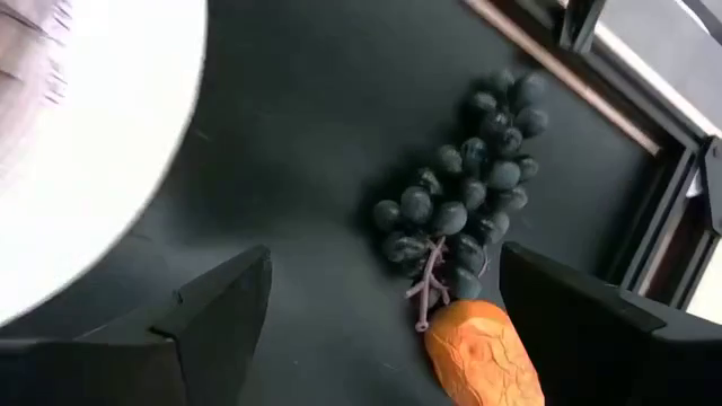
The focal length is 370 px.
By how much, and which way, is the smooth red-orange toy fruit off to the side of the gripper?
=> 57 mm right
How far must you still advance to be level with the smooth red-orange toy fruit?
=> 71 mm
Point the gripper at the smooth red-orange toy fruit: going by the camera picture, up or down?
=> down
